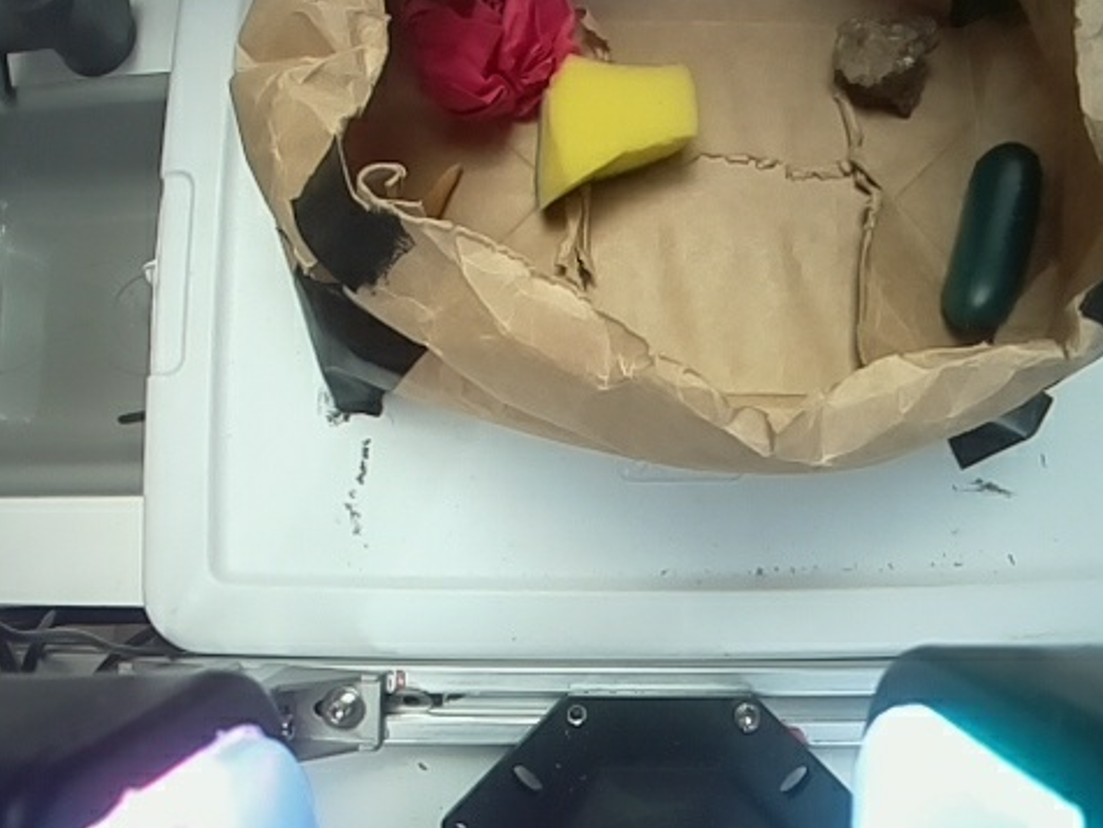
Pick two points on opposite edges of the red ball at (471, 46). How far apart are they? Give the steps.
True size ≈ 6.3 cm
Edge pixels: (402, 46), (578, 46)
Size in the image = 578 − 402 = 176 px
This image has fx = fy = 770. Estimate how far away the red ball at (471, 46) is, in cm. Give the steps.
Depth = focal length × true size / size in the image = 770 × 6.3 / 176 = 27.6 cm
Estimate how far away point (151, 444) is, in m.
0.293
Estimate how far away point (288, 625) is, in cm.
28.5
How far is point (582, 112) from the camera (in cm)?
25.8
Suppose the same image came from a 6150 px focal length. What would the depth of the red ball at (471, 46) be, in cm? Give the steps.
Depth = focal length × true size / size in the image = 6150 × 6.3 / 176 = 220.1 cm
